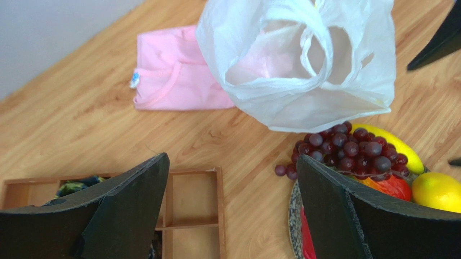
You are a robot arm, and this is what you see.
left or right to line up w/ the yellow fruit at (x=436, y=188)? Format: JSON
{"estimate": "right"}
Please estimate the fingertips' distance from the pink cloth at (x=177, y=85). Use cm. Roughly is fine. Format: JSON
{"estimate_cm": 33}
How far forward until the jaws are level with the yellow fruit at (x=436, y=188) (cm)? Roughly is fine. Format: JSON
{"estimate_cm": 7}
